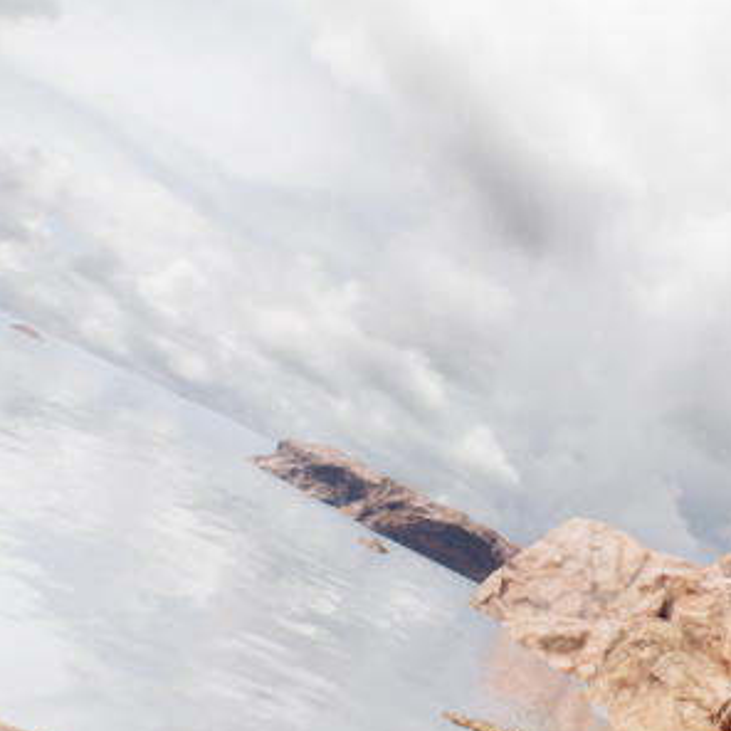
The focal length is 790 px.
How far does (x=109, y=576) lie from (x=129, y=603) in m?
5.69

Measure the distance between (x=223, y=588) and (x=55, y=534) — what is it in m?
15.5

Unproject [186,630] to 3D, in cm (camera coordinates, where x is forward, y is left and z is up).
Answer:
(5985, 1281, -2016)

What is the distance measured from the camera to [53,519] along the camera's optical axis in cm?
7565

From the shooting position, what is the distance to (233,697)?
50139 millimetres

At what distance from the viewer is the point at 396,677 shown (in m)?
72.0

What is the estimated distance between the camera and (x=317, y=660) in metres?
66.6

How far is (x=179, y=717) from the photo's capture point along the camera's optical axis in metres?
44.0

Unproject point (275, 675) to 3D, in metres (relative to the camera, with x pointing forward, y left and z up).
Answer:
(58.06, 6.36, -23.30)

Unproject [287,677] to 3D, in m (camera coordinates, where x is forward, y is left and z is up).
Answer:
(58.73, 5.55, -23.82)

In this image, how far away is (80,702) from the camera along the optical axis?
4114cm

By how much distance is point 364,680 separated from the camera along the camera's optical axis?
66741 mm

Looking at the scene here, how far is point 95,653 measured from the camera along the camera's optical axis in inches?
1904

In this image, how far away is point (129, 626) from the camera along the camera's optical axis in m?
55.7
